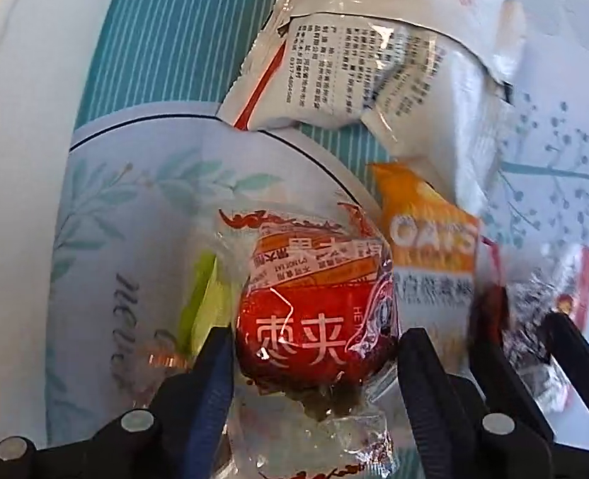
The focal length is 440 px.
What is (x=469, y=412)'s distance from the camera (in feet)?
0.259

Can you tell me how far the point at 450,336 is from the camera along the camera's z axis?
0.165 meters

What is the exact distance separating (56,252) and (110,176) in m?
0.041

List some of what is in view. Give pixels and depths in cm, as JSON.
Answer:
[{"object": "white storage bin", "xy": [25, 117], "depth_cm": 12.5}, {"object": "red-wrapped snack", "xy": [314, 316], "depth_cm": 10.5}, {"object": "large opened white bag", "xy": [398, 68], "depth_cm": 12.7}]

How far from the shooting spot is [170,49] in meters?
0.177

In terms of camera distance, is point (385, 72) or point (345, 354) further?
point (385, 72)

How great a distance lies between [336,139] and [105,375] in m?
0.143

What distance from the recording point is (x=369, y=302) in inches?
4.30

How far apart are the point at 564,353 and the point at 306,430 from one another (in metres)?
0.132

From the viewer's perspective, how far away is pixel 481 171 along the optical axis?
5.32 inches

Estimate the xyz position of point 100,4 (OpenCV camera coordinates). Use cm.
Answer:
(-8.9, -10.6, 16.4)

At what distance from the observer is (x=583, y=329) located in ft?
0.627

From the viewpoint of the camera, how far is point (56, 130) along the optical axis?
0.506 ft

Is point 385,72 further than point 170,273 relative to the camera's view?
No

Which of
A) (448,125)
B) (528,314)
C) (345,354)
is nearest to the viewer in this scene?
(345,354)

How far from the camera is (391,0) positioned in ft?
0.390

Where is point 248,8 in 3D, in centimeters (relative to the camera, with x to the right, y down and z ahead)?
(-2.2, -10.6, 18.0)

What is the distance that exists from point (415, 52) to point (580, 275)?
5.95 inches
